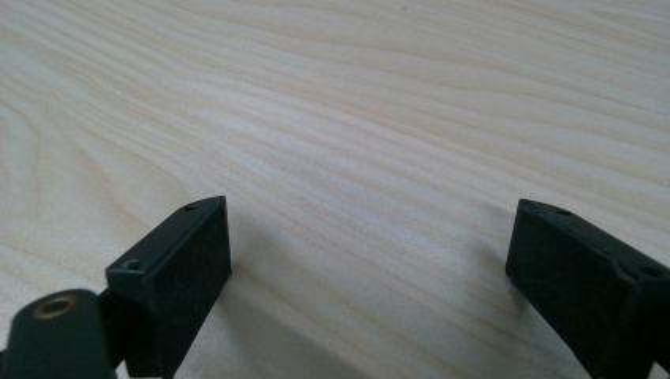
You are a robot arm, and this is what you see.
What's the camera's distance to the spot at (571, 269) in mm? It's roughly 69 millimeters from the lens.
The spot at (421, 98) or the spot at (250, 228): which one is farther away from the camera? Farther: the spot at (421, 98)
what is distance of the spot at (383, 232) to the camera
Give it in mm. 105 millimeters, roughly.
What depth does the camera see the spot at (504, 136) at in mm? It's roughly 124 millimeters from the lens.
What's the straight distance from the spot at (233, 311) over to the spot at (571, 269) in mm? ~82 millimeters
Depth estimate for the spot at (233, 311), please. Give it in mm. Depth: 94 millimeters.
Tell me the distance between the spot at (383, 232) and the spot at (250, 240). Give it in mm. approx 41 millimeters
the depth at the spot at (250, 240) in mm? Close to 104 millimeters.
